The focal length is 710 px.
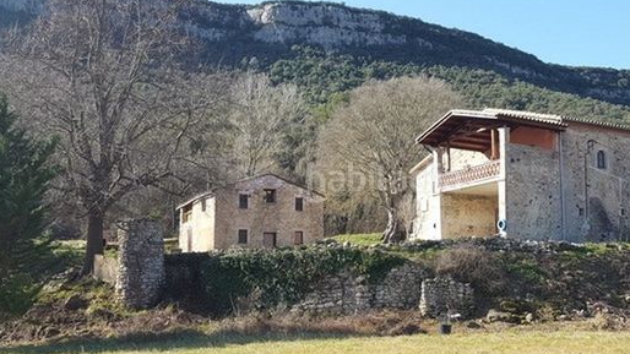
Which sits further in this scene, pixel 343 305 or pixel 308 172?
pixel 308 172

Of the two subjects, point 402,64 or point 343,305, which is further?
point 402,64

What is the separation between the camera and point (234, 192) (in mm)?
36872

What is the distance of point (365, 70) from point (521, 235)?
162ft

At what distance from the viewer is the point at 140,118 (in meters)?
27.7

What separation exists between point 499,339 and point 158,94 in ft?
55.1

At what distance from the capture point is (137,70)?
28153 mm

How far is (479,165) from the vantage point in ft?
102

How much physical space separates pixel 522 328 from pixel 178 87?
15985 mm

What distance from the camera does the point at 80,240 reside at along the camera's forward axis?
46.4 meters

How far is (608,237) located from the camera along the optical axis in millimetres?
31491

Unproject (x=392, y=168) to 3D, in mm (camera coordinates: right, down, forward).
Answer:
(4711, -519, 42780)

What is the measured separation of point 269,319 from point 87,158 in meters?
10.5

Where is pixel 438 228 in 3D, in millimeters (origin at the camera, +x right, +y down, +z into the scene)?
(6049, 2530, 34563)

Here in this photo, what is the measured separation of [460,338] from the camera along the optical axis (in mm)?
17428

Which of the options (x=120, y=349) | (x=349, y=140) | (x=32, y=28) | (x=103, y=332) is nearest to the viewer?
(x=120, y=349)

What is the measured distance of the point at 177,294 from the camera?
24.4m

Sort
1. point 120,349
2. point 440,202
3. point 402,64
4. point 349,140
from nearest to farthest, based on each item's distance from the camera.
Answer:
point 120,349
point 440,202
point 349,140
point 402,64

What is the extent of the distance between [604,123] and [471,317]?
51.2 ft

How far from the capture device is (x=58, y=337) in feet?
72.1

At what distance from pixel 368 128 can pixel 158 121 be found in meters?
17.5

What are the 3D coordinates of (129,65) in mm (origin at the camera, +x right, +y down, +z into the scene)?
(-7079, -4281, 28186)

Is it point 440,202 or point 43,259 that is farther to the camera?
point 440,202
